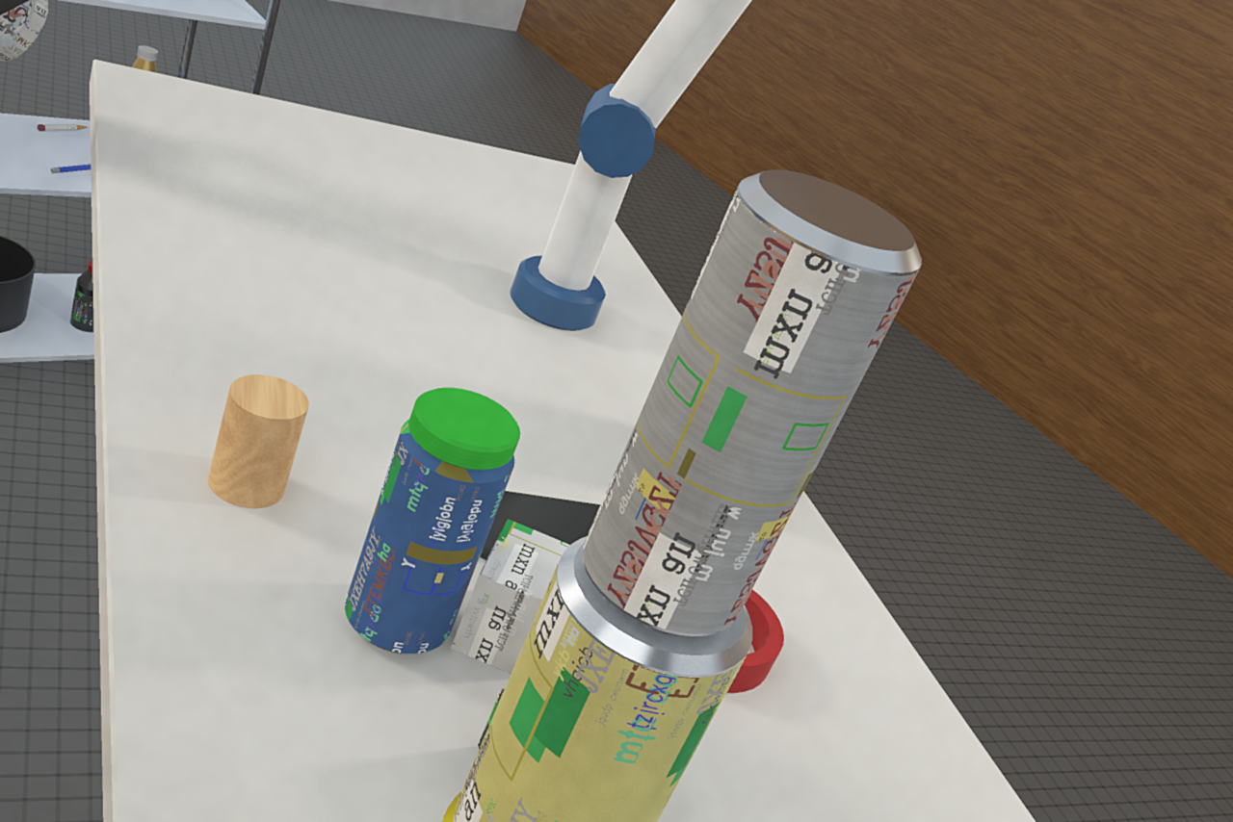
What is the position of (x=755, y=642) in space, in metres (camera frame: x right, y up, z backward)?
(0.093, -0.154, -0.850)

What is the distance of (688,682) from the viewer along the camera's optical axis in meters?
0.380

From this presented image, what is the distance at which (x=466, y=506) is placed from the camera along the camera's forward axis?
67.4 cm

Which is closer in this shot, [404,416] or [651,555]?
[651,555]

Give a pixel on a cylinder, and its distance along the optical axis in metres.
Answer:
(257,441), 0.765 metres

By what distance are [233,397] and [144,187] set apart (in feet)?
1.394

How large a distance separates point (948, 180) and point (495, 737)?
10.466 ft

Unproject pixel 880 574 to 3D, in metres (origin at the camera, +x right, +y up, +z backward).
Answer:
(0.491, -0.303, -2.372)

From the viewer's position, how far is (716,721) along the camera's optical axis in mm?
776

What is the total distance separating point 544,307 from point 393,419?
24.9 cm

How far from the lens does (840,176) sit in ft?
11.992

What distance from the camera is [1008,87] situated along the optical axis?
3.241 m

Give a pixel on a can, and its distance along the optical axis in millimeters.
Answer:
(747, 399), 340 millimeters

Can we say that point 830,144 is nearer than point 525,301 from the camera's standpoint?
No

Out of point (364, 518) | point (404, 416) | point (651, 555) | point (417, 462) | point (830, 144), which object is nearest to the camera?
point (651, 555)

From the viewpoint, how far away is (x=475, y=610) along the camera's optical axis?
0.731 meters

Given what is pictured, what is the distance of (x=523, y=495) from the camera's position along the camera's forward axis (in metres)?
0.894

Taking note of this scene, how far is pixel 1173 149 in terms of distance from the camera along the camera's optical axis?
2937 mm

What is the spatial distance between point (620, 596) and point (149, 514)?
0.467 m
